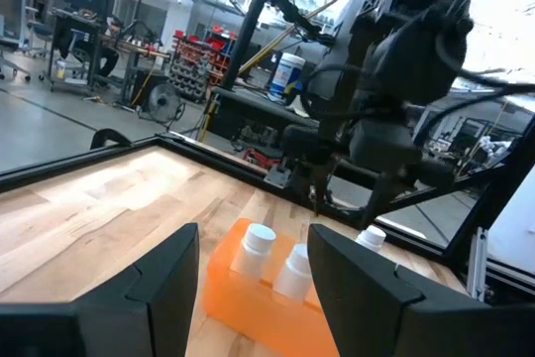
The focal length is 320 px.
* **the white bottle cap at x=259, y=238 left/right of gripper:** right
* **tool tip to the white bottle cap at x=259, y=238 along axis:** 244mm
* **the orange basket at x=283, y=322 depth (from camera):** 306mm
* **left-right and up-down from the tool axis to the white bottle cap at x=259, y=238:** right by 29mm / down by 141mm
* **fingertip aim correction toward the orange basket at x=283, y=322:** right by 45mm / down by 176mm
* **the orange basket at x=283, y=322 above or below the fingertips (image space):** below
